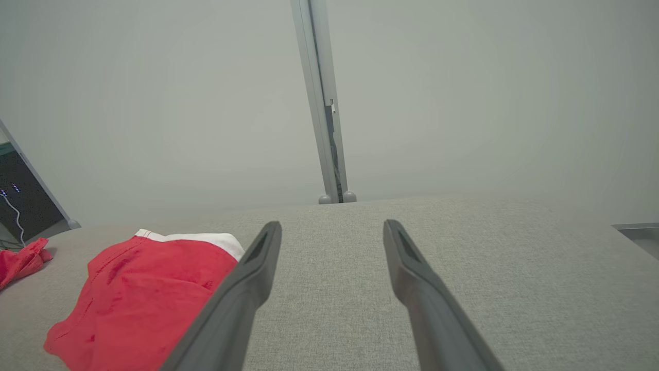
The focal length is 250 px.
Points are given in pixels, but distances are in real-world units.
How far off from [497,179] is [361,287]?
61.5 cm

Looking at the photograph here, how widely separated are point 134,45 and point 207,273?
2.264ft

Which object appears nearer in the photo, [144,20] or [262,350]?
[262,350]

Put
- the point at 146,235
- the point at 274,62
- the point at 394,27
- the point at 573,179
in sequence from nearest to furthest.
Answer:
the point at 146,235, the point at 394,27, the point at 274,62, the point at 573,179

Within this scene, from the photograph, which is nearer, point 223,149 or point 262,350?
point 262,350

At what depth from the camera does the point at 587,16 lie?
48.7 centimetres

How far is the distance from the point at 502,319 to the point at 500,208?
20.5cm

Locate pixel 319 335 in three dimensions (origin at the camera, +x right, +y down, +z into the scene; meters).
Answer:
(-0.008, 0.118, 0.231)

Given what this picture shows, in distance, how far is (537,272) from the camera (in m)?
0.26

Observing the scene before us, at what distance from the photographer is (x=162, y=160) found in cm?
76.6

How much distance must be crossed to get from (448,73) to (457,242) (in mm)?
454

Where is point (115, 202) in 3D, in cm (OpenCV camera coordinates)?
(-73.7, -1.4, 86.6)

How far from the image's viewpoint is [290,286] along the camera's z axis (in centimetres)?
28.6

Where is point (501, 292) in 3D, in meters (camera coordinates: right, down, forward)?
(0.169, 0.085, 0.244)

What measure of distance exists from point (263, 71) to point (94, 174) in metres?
0.68

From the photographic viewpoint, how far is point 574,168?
0.64 meters

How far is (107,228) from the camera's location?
0.53 m

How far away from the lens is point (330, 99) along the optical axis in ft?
2.10

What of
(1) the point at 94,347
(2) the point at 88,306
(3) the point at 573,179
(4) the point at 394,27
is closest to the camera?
(1) the point at 94,347

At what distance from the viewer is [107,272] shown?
0.840 feet

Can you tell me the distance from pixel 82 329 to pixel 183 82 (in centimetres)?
62.1

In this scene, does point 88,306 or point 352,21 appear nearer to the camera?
point 88,306

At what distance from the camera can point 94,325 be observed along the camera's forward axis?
22.8cm
